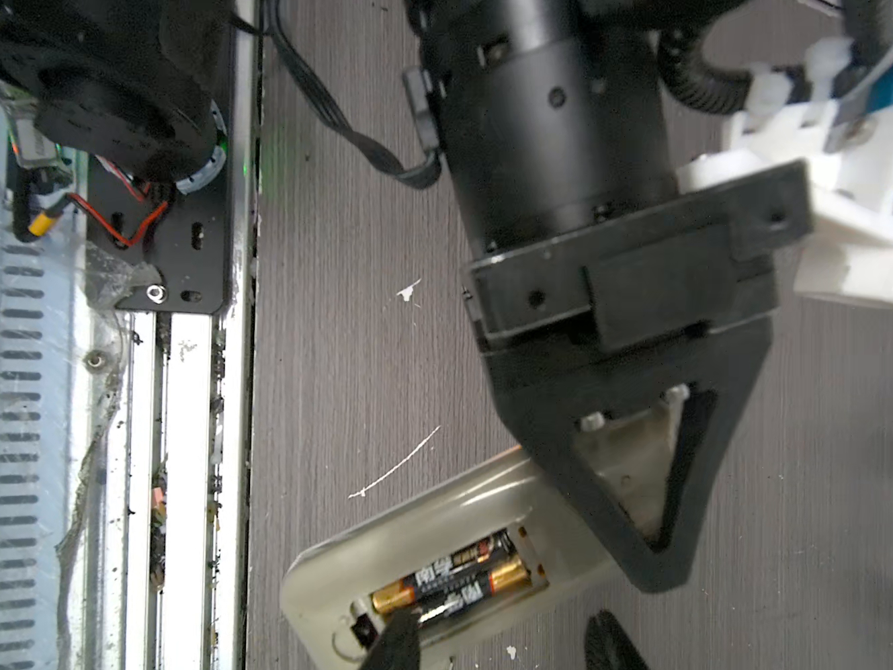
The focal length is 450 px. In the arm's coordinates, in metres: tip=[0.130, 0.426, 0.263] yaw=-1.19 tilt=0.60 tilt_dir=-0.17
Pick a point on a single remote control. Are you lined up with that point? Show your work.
Single remote control: pixel (449, 520)
Going straight down, the gripper lands at: (452, 564)
Gap right in the image ≈ -0.001 m
Gap up in the image ≈ 0.012 m
Image right, in the arm's axes = (cos(yaw), sin(yaw)) = (cos(-1.19), sin(-1.19)) = (0.372, -0.928)
Image up, in the arm's axes = (-sin(yaw), cos(yaw)) = (0.928, 0.372)
Move = gap right × image right + gap up × image up = -0.001 × (0.372, -0.928) + 0.012 × (0.928, 0.372) = (0.011, 0.005) m
New position = tip + move = (0.130, 0.426) + (0.011, 0.005) = (0.141, 0.431) m
Distance to move = √(0.011² + 0.005²) = 0.012 m
Lined up (within 0.02 m)? 0.012 < 0.02, so yes
